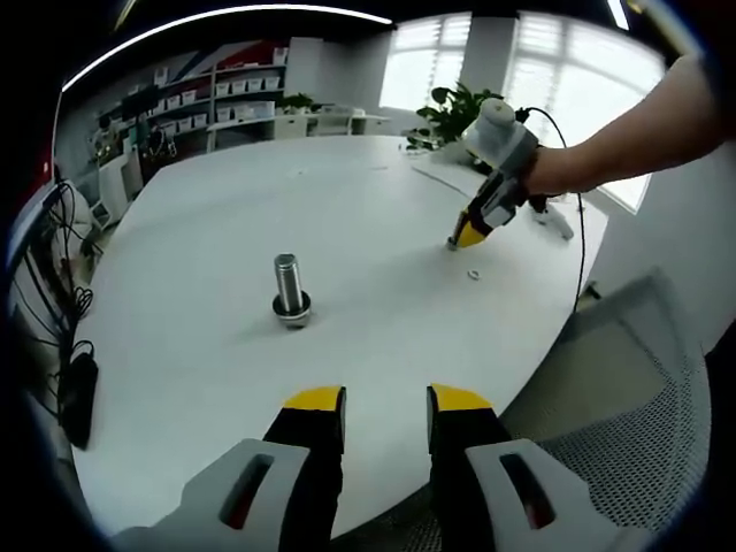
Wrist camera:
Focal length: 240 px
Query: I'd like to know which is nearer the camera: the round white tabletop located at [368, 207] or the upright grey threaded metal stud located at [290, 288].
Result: It looks like the upright grey threaded metal stud is nearer.
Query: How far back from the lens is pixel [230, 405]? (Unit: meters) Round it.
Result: I'd say 0.14 metres.
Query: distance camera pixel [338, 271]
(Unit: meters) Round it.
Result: 0.28 metres.
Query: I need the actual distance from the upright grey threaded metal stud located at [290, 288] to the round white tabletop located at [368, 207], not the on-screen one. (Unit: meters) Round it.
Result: Roughly 0.27 metres in a straight line.
